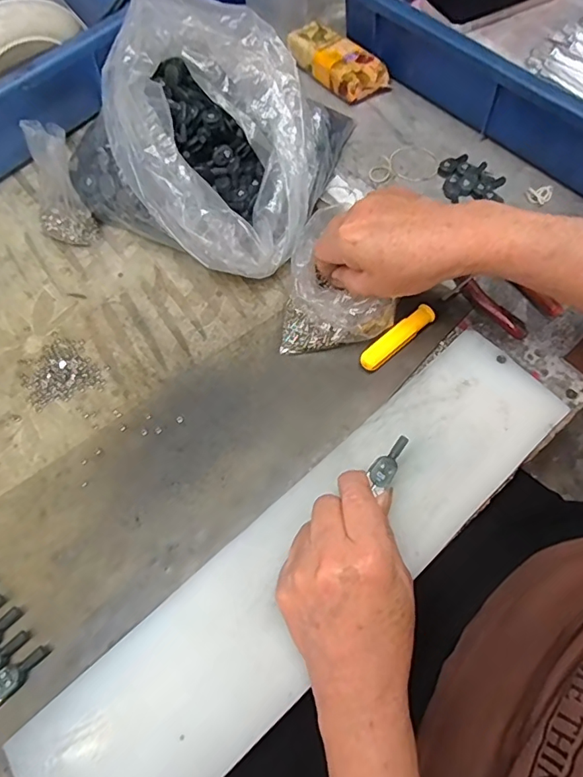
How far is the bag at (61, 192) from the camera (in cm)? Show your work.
Endpoints: (31, 120), (76, 245)
Real span ≈ 11.1 cm
Apparent span = √((76 - 31)² + (245 - 120)²) = 133 px
Focal length ≈ 500 px
Depth = focal length × real span / apparent span = 500 × 11.1 / 133 = 41.7 cm
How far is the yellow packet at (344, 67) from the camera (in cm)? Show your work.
Endpoints: (290, 32), (378, 91)
Real span ≈ 11.0 cm
Apparent span = √((378 - 290)² + (91 - 32)²) = 106 px
Depth = focal length × real span / apparent span = 500 × 11.0 / 106 = 51.9 cm
